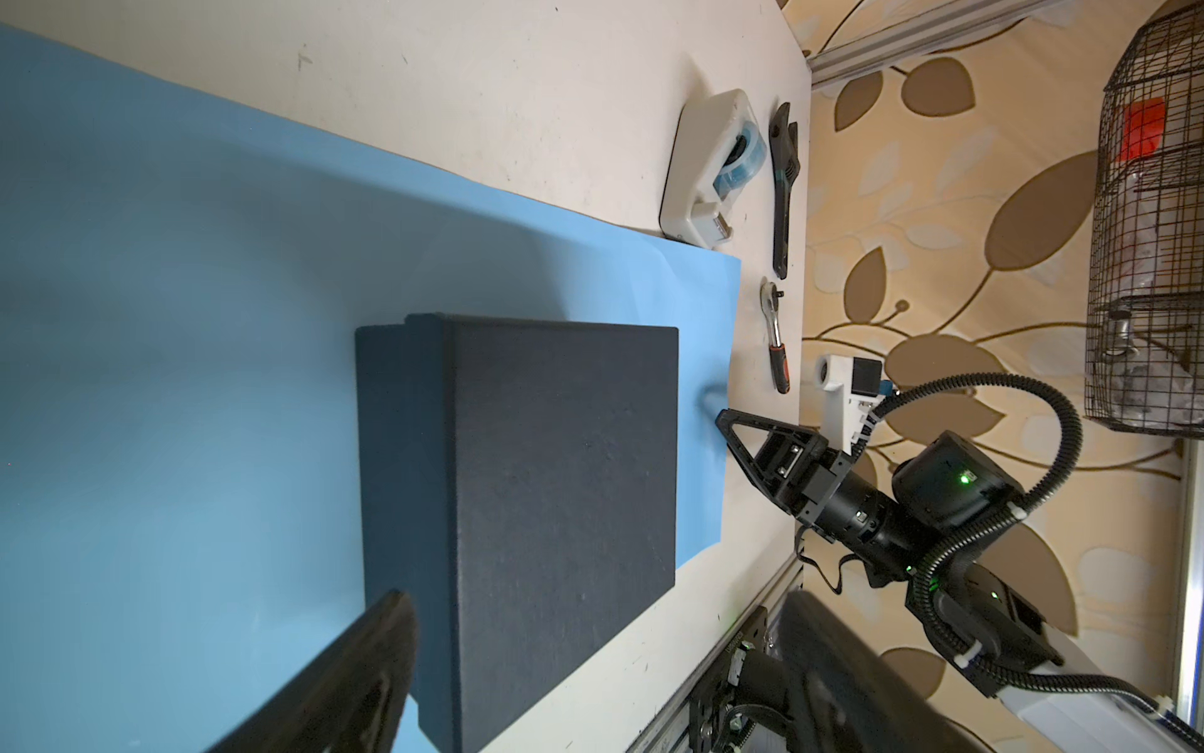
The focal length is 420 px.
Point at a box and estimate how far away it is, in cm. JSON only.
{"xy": [560, 455], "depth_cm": 15.7}
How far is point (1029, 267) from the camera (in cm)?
55.0
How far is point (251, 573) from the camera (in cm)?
14.6
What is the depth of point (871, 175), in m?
0.66
